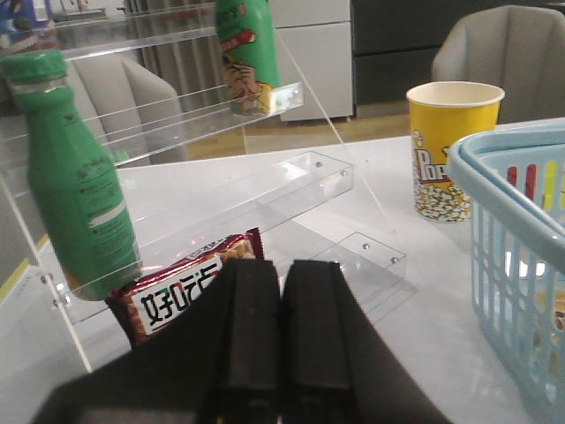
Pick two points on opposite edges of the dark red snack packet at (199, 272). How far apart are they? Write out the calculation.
Physical size ≈ 14.0 cm
Opposite edges: (118, 321), (259, 237)
Size in the image = √((259 − 118)² + (321 − 237)²) = 164 px
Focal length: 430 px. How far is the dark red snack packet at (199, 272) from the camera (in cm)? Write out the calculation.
Distance = focal length × physical size ÷ size in the image = 430 × 14.0 ÷ 164 = 36.7 cm
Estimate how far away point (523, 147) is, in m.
0.42
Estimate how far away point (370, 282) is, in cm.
52.5
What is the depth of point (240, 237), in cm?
40.2
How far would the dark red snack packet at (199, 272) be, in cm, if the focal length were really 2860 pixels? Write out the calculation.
Distance = focal length × physical size ÷ size in the image = 2860 × 14.0 ÷ 164 = 244.1 cm
